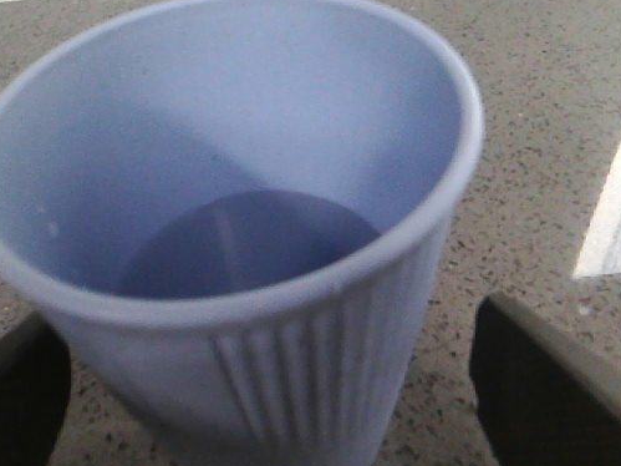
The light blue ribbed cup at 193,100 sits 57mm from the gripper's fingertips.
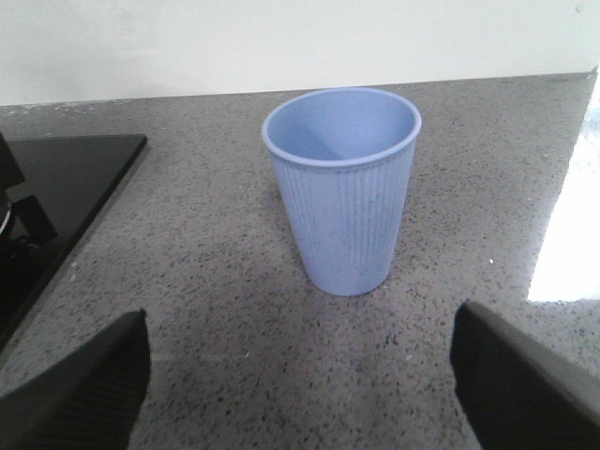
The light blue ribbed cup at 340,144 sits 187mm from the gripper's fingertips.
